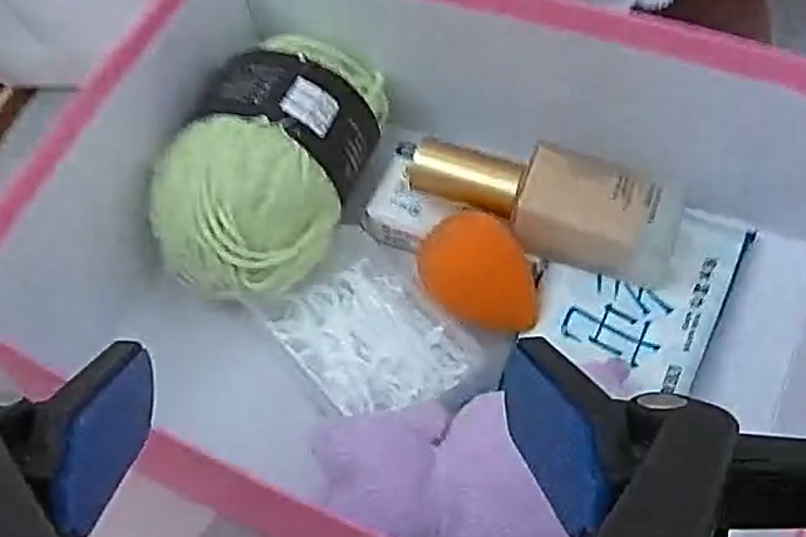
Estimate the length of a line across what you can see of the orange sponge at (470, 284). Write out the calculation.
Physical span ≈ 3.9 cm
Edge pixels: (437, 307), (524, 249)
Apparent span = sqrt((524 - 437)^2 + (307 - 249)^2) = 105 px
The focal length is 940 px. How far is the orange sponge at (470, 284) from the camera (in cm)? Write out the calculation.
Distance from the camera = focal length * physical span / apparent span = 940 * 3.9 / 105 = 34.9 cm
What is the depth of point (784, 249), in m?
0.358
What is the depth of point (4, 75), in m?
0.506
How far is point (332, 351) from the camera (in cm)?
35.4
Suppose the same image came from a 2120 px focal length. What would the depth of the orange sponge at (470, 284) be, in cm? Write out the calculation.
Distance from the camera = focal length * physical span / apparent span = 2120 * 3.9 / 105 = 78.7 cm
